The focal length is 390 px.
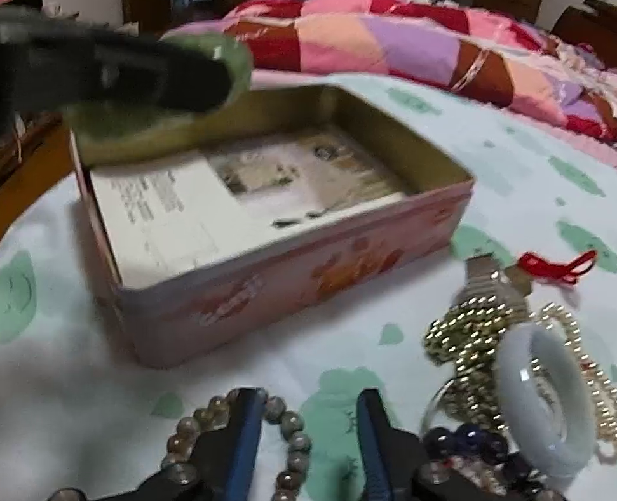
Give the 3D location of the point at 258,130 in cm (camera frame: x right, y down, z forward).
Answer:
(-3.7, -9.2, 28.5)

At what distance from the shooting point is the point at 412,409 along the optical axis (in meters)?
0.149

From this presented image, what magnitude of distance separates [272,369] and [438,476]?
0.319 ft

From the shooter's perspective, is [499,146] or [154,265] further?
[499,146]

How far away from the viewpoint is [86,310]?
0.158 m

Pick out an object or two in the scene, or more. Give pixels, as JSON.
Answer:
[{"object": "grey bead bracelet", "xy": [286, 479]}]

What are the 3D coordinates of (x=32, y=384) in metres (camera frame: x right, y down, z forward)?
(-0.118, 0.052, 0.127)

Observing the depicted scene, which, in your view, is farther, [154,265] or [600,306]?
[600,306]

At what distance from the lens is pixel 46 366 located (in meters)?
0.135

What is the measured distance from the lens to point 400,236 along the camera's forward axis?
0.191 meters

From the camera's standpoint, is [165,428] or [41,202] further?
[41,202]

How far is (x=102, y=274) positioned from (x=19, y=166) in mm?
1695

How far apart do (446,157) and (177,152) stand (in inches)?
7.05

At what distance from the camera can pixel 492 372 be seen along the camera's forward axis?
0.478ft

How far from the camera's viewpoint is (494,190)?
0.944ft

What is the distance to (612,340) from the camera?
0.187 metres

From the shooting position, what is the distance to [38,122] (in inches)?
56.71

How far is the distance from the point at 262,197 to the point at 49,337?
14.6cm
